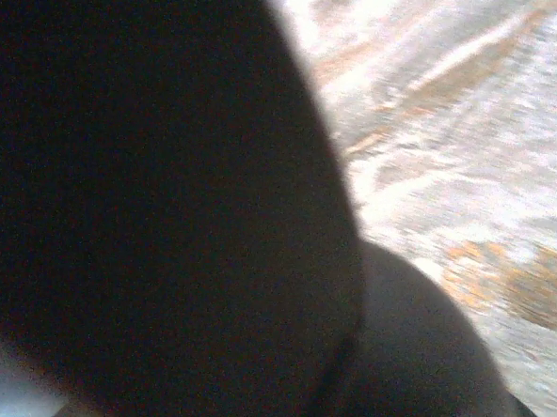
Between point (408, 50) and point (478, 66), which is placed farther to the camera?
point (408, 50)

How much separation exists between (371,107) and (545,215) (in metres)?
0.092

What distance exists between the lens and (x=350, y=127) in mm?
194

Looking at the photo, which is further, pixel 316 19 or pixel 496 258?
pixel 316 19

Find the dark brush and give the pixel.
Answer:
[157,204]

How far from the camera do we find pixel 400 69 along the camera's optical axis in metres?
0.172

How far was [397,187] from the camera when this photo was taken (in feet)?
0.559

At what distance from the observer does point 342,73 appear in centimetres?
20.0

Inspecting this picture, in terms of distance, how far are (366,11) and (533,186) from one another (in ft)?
0.401

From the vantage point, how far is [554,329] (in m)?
0.121

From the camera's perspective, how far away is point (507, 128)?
135 millimetres

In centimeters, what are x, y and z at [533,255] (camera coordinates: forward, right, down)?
(12.7, 9.1, 1.7)

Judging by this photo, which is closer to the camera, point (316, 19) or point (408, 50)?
point (408, 50)

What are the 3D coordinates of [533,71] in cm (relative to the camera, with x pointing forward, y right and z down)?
(12.9, 9.3, -5.0)

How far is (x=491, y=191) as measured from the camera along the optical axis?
0.456ft

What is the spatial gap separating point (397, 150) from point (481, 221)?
0.164 feet

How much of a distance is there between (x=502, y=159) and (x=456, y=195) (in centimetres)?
2.2

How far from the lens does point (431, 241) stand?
156mm
